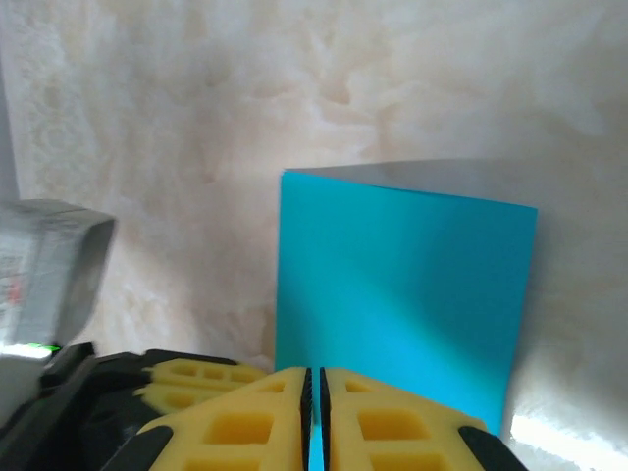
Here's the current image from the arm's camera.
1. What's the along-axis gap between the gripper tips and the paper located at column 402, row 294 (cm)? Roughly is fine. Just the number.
3
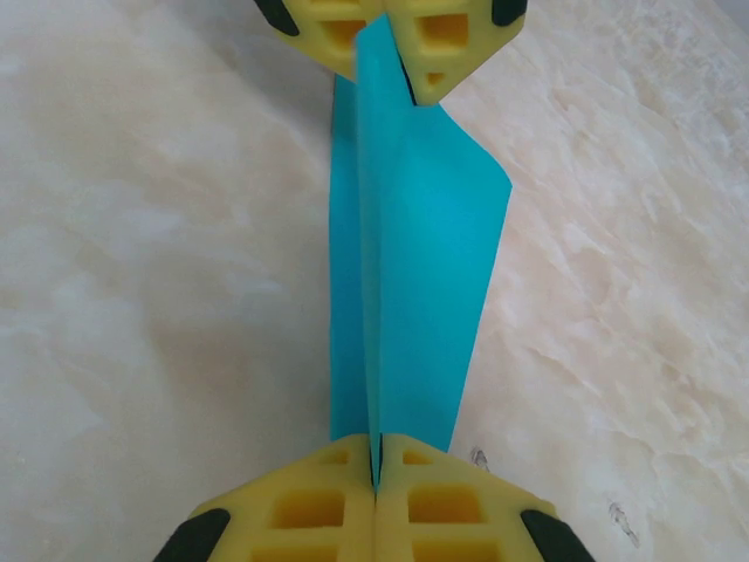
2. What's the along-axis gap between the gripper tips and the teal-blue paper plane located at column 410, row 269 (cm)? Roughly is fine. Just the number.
6
